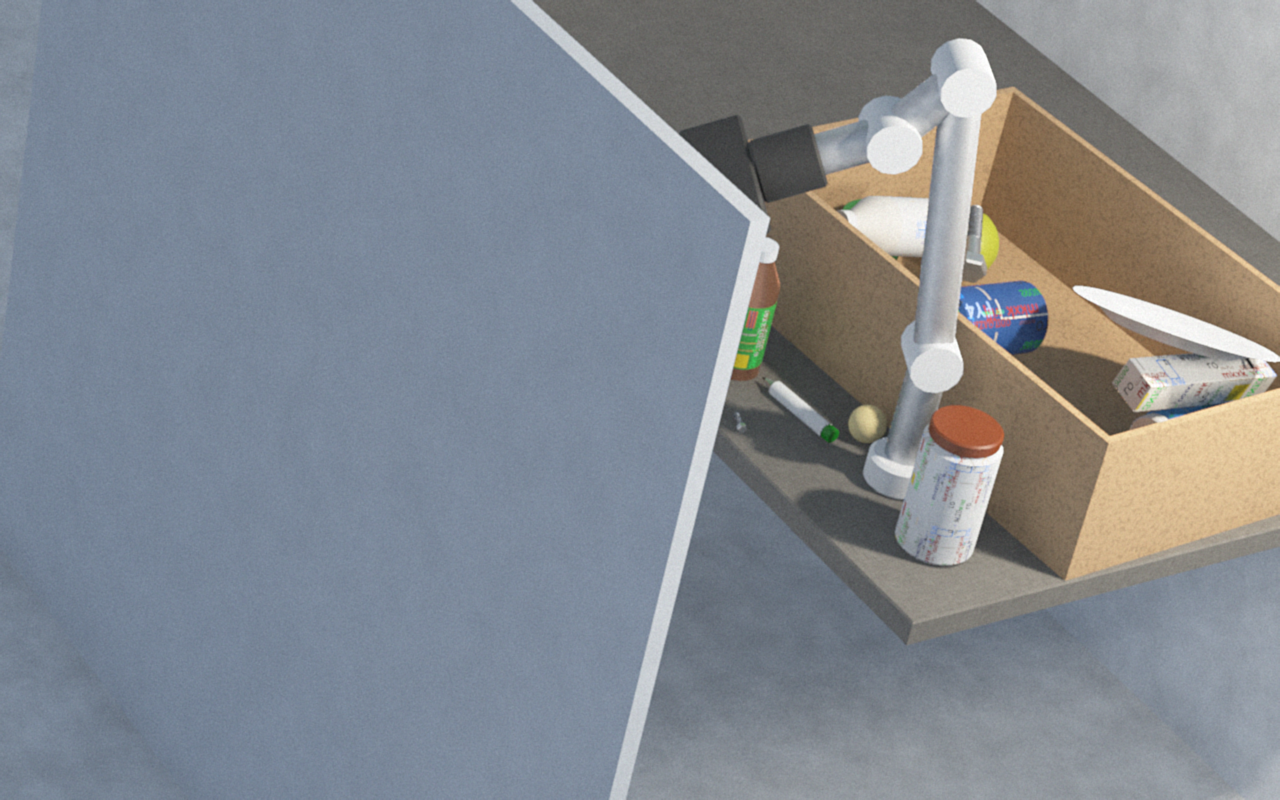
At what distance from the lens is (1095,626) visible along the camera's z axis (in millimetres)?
4741

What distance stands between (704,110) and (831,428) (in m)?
0.682

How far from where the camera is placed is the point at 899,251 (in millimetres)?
3942

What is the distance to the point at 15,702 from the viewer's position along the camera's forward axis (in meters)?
4.255

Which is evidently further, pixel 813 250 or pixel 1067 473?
pixel 813 250

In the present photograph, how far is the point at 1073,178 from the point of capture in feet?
13.451

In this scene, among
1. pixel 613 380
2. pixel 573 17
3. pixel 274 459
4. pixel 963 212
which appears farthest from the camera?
pixel 573 17

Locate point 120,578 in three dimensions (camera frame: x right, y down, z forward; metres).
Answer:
(-0.603, 0.207, 4.223)

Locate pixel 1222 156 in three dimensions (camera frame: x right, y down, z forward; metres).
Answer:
(0.704, -0.294, 4.394)

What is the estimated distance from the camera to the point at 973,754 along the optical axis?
14.854 feet

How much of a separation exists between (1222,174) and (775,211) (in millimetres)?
746

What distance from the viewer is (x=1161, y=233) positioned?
157.69 inches

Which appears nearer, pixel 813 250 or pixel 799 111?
pixel 813 250

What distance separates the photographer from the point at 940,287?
3591 mm

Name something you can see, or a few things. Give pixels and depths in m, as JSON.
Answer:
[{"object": "bolt", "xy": [973, 247], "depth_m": 4.004}, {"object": "plate", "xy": [1175, 328], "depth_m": 3.877}]

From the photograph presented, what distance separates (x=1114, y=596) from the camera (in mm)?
4699

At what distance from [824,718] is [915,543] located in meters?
0.943

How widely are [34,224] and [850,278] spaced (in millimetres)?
1024
